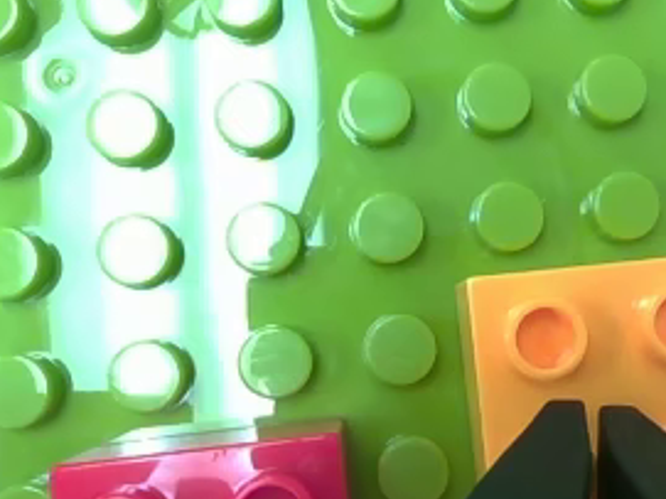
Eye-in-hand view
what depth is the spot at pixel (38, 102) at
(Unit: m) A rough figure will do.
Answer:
~0.13 m
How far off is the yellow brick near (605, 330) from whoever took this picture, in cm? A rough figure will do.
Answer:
~11 cm
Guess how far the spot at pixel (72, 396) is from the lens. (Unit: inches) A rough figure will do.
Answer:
~5 in
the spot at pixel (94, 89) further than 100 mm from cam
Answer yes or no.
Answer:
yes
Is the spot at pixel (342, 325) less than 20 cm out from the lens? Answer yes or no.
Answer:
yes
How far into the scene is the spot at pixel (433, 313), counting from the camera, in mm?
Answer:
~120 mm
